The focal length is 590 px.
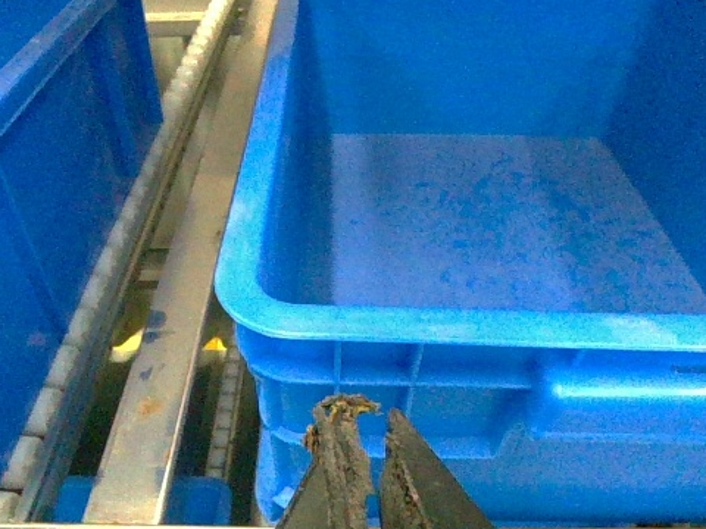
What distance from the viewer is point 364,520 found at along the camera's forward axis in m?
0.072

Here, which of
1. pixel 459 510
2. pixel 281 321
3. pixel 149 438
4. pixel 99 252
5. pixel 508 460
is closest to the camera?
pixel 459 510

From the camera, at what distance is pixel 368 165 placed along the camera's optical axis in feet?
1.917

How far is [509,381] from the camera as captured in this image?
0.206 m

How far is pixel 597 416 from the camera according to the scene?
0.200 meters

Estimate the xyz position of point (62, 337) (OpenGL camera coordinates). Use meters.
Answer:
(-0.206, -0.052, -0.403)

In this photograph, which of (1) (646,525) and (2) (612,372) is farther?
(1) (646,525)

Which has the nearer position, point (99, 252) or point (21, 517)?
point (21, 517)

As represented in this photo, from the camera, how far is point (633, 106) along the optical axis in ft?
1.870

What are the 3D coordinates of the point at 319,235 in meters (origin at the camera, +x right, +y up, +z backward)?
(-0.028, 0.024, -0.497)

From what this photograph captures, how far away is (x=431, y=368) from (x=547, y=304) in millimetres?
265

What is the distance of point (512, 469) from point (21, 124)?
320mm

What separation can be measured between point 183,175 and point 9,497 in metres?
0.387

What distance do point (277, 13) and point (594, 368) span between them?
1.168 ft

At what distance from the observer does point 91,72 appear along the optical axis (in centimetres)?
44.7

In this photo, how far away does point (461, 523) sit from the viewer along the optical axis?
71mm

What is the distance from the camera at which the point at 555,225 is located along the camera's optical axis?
517mm

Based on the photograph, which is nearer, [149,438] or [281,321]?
[281,321]

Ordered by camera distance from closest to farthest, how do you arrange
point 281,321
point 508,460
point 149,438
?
point 281,321, point 508,460, point 149,438

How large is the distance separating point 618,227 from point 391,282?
0.699 ft

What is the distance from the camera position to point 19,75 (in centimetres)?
32.3

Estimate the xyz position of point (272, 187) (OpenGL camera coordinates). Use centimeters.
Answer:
(-3.6, 3.5, -26.6)

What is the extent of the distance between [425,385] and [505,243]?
315mm
